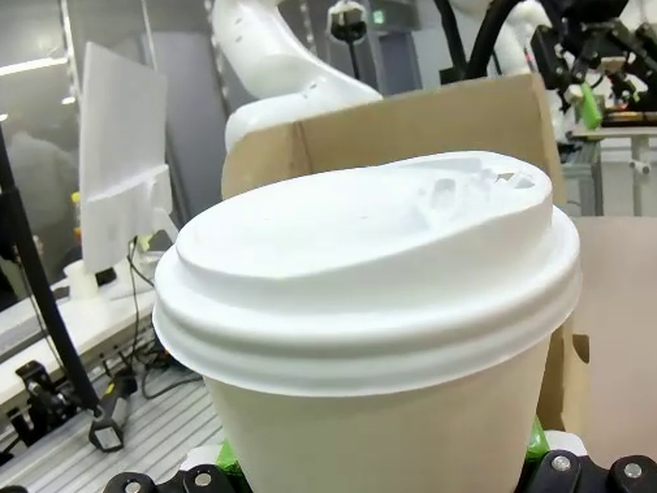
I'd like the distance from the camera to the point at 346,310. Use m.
The z-distance from the camera to the point at 346,310 is 0.067 m.

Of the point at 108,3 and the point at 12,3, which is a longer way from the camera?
For the point at 108,3 versus the point at 12,3, the deeper object is the point at 108,3.

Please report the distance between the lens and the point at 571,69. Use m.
Judging by eye, the point at 571,69 is 0.368 m from the camera.

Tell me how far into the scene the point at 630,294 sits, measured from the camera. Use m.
Along the camera's viewing axis, the point at 630,294 is 0.418 m out.

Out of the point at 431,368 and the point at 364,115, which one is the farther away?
Seen from the camera, of the point at 431,368 and the point at 364,115 the further one is the point at 364,115.

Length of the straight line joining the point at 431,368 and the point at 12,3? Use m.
The real-world distance between the point at 431,368 and the point at 12,3 is approximately 2.973 m.

